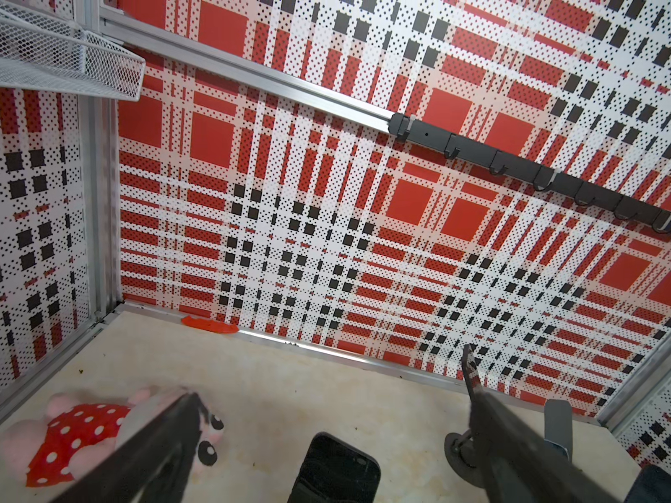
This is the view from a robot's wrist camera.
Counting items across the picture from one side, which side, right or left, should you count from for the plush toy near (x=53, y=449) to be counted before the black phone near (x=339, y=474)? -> left
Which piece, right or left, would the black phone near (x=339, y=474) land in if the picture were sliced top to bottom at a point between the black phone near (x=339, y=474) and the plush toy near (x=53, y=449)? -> right
